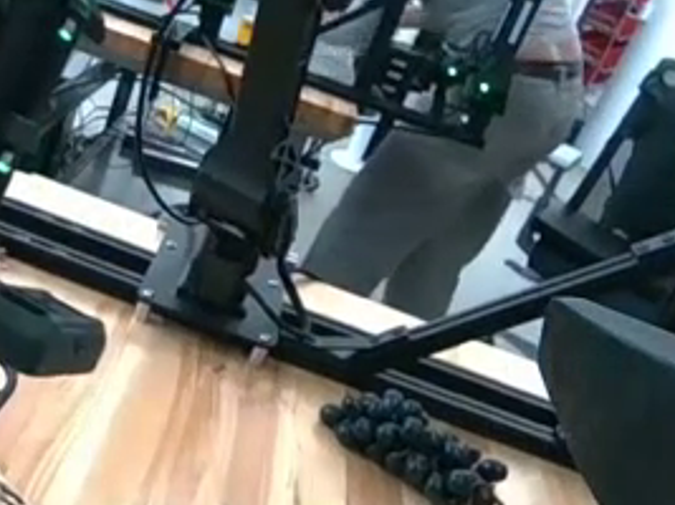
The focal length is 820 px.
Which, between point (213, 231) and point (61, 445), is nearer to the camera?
point (61, 445)

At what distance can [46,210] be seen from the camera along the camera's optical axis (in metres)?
0.78

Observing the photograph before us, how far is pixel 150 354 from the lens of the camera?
663 mm

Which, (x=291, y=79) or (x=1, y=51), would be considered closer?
(x=1, y=51)

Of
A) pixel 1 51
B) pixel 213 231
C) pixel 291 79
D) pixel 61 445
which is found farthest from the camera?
pixel 213 231

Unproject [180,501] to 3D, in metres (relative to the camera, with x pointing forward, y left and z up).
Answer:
(0.535, 0.103, -0.162)

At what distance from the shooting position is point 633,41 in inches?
199.37

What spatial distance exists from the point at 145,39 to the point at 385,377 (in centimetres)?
112.4

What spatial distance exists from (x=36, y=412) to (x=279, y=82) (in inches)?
11.59

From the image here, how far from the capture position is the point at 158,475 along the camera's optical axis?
546mm

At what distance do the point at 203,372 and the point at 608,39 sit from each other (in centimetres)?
490.0

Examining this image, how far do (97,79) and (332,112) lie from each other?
36.88 inches

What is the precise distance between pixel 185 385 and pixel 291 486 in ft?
0.38

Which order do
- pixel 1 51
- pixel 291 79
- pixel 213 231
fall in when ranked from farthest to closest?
pixel 213 231
pixel 291 79
pixel 1 51

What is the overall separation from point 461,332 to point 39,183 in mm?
447

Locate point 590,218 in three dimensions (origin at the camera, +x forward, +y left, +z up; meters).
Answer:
(2.779, -0.778, 0.115)

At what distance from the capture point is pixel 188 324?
704mm

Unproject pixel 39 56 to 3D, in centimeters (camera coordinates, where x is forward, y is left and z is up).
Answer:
(26.3, 10.2, 6.7)

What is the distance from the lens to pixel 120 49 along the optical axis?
1637 millimetres

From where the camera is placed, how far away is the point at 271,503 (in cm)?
57.1

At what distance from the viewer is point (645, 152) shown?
267.0cm

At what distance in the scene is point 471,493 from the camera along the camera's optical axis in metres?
0.64
